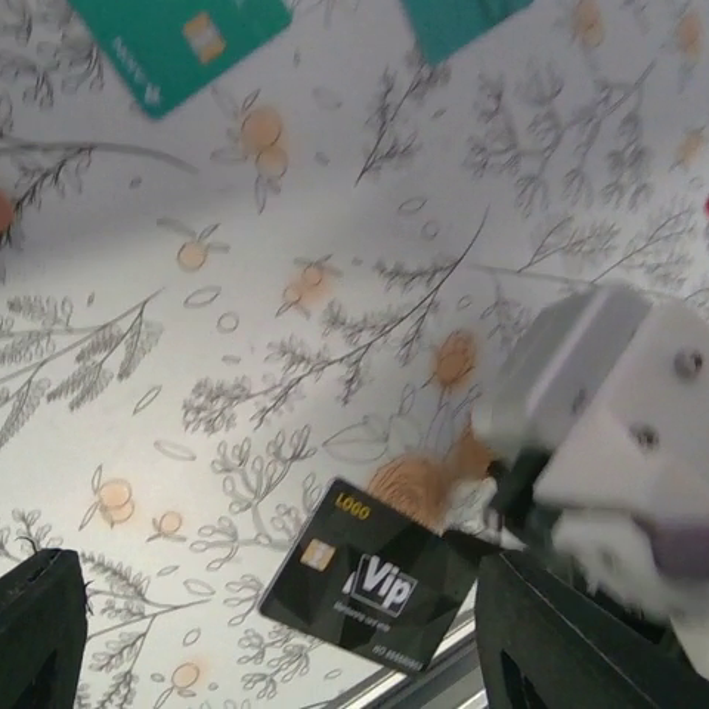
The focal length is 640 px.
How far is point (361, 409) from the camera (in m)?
0.220
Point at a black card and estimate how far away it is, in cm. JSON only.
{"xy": [371, 584], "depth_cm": 23.5}
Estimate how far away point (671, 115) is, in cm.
25.9
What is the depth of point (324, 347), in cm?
20.9
